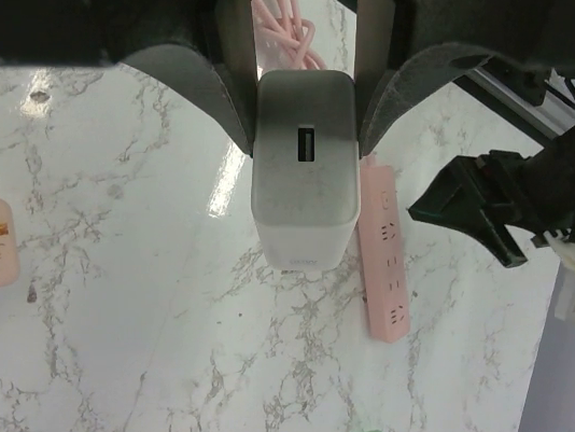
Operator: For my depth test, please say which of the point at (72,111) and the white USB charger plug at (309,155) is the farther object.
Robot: point at (72,111)
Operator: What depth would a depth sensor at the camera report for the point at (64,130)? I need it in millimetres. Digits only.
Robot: 352
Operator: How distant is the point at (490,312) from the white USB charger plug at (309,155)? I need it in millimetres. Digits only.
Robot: 581
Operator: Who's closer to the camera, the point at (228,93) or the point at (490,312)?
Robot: point at (228,93)
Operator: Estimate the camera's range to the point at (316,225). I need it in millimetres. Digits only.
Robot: 117
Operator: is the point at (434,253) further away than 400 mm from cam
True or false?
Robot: True.
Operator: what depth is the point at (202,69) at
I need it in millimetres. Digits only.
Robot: 77
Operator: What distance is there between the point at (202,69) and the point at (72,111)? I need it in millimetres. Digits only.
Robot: 329
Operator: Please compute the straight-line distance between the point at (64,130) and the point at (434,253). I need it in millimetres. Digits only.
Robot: 444
